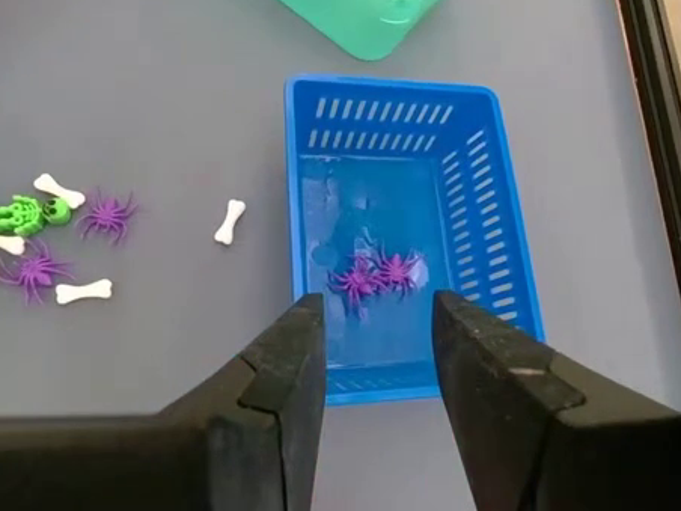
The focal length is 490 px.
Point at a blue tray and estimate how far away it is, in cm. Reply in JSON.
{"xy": [400, 240], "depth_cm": 28.1}
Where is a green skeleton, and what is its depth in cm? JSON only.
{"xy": [27, 210], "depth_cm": 23.8}
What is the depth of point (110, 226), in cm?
25.1
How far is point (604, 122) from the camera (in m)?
0.344
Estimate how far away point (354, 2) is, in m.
0.281
